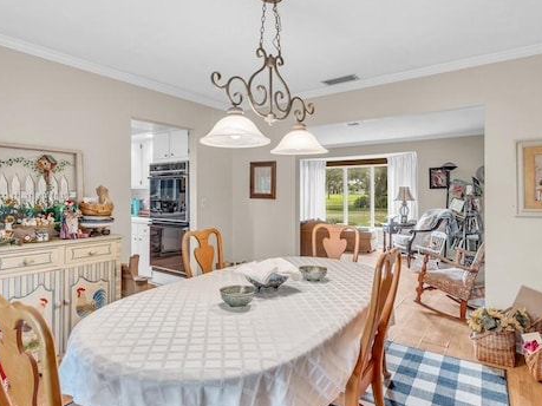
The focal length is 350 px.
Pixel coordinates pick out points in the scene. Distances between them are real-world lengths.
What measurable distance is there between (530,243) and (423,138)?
4598mm

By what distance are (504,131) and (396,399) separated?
227 cm

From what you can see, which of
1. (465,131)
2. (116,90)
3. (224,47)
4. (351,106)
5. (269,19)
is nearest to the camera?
(269,19)

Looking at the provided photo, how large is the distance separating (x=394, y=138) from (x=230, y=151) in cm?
395

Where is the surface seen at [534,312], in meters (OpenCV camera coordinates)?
(2.01, 0.84, 3.00)

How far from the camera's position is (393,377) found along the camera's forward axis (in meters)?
2.58

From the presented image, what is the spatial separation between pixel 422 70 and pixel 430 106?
13.5 inches

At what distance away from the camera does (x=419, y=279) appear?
4.19 metres

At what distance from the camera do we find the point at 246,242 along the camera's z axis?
465cm

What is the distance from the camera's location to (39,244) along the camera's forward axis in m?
2.34

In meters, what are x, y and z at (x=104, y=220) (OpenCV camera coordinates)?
(-1.39, 0.14, 2.80)

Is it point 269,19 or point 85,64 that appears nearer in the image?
point 269,19

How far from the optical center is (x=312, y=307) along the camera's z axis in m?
1.71

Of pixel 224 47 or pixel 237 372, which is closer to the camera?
pixel 237 372

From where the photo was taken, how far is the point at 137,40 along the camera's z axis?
2.52 meters

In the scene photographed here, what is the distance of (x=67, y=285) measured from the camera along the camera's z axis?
2.51 meters

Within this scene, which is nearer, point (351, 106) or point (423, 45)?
point (423, 45)

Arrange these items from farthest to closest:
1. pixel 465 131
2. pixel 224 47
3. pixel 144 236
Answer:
pixel 465 131, pixel 144 236, pixel 224 47

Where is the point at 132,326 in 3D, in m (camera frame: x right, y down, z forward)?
(-0.56, 0.49, 1.37)

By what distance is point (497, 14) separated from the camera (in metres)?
2.39

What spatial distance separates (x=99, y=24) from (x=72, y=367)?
215 cm

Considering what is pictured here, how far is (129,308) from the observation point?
156cm

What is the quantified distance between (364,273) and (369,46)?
1750mm
